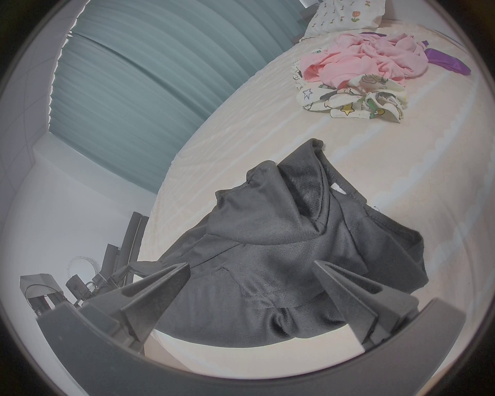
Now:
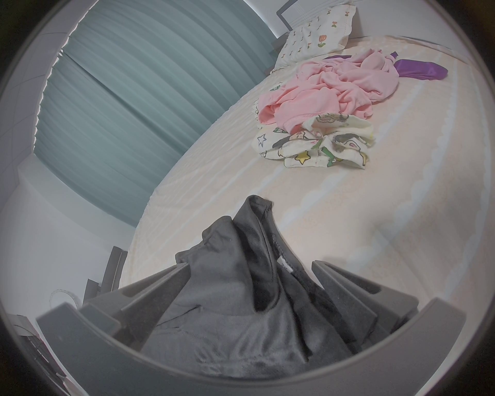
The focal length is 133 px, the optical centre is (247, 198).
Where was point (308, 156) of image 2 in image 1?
[352, 109]
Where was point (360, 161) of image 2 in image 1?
[397, 115]
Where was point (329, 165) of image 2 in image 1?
[371, 117]
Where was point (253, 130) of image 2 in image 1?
[290, 90]
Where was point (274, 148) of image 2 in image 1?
[321, 99]
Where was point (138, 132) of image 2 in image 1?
[160, 98]
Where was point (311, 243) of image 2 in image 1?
[361, 172]
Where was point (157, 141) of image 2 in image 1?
[179, 108]
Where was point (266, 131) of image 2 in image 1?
[311, 87]
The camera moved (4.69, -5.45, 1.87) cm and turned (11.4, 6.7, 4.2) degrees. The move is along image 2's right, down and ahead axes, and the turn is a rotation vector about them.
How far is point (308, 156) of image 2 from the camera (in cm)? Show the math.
In image 1: (352, 109)
Lens distortion: too large to triangulate
Estimated depth: about 16.8 cm
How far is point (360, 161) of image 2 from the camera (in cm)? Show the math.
In image 1: (397, 115)
Lens distortion: too large to triangulate
Estimated depth: about 10.6 cm
